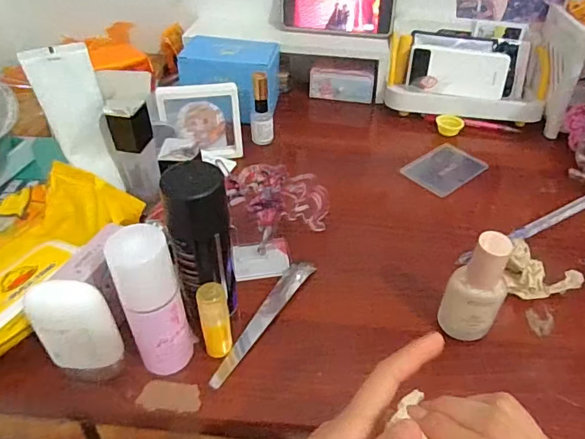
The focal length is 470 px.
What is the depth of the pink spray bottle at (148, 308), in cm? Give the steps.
Opposite edges: (129, 225), (171, 375)
Physical size: about 10.9 cm
Size in the image = sqrt((171 - 129)^2 + (375 - 225)^2) = 156 px
Distance = focal length * physical size / size in the image = 470 * 10.9 / 156 = 32.8 cm
